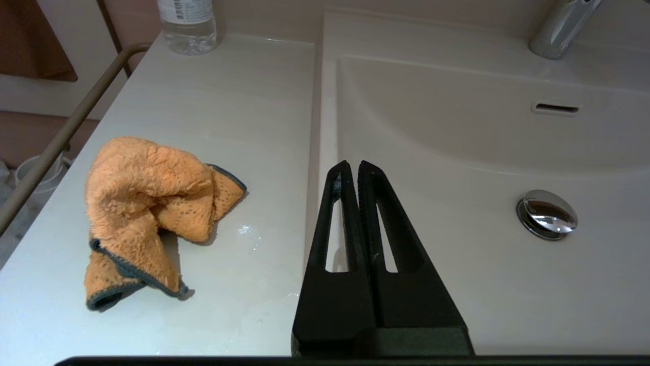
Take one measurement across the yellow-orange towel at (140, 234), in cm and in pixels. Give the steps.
Actual span ≈ 12.8 cm
Edges: (104, 309), (182, 151)
Span in the image = √((182 - 104)² + (309 - 151)²) = 176 px
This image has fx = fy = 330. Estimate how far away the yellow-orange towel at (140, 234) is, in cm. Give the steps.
Distance = focal length × actual span / span in the image = 330 × 12.8 / 176 = 24.0 cm
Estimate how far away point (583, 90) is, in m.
0.402
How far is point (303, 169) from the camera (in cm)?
34.3
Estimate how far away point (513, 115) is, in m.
0.419
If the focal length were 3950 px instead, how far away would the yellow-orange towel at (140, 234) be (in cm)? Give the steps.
Distance = focal length × actual span / span in the image = 3950 × 12.8 / 176 = 287.3 cm
